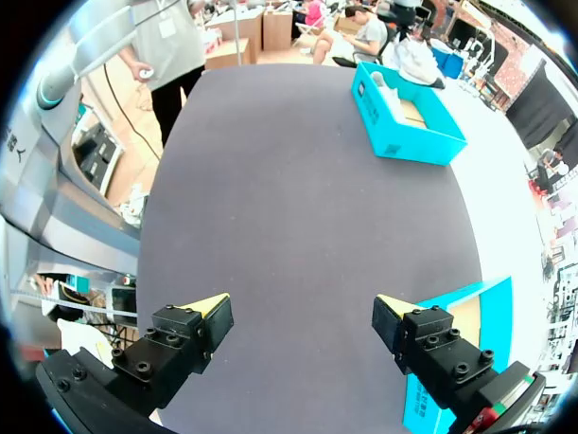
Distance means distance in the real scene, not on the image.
est. distance pixel (159, 260) to pixel (286, 78)	771 millimetres
pixel (461, 213) z distance from camera	458 millimetres
depth reading for pixel (159, 260)	398 millimetres
viewer distance to pixel (224, 381)	301 millimetres
pixel (135, 237) camera range	689 millimetres
pixel (286, 78) depth estimate	667 millimetres
